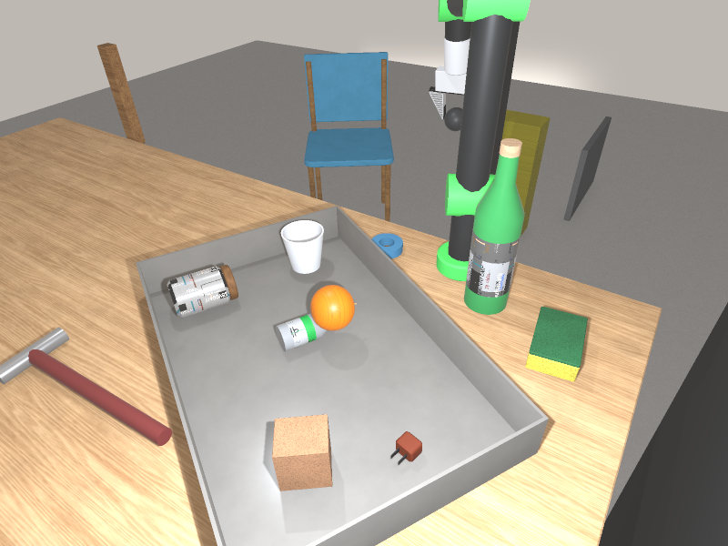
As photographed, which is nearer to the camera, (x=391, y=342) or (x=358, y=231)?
(x=391, y=342)

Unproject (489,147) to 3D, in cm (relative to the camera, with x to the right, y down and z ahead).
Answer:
(20.1, -20.1, 80.5)

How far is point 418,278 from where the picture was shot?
0.960m

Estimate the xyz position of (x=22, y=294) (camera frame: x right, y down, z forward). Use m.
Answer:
(-0.647, 0.041, 0.948)

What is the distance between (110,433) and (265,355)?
24.1 cm

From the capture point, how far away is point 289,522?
1.947 ft

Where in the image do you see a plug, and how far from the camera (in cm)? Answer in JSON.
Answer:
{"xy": [408, 447], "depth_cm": 64.3}

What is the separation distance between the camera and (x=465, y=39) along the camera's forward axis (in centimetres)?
106.7

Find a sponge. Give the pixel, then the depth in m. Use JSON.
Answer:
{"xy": [557, 344], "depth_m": 0.764}

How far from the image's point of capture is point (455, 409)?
71.6cm

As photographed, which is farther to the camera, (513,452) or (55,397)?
(55,397)

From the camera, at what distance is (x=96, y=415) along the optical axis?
2.378 ft

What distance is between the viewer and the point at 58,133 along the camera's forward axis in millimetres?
1584

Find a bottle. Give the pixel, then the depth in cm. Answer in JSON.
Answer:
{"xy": [298, 332], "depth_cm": 79.4}

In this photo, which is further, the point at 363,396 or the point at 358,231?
the point at 358,231

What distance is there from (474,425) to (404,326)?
8.53 inches

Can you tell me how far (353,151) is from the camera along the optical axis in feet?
8.222

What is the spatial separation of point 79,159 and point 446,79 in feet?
3.416

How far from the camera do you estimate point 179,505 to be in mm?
616

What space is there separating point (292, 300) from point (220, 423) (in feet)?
0.893
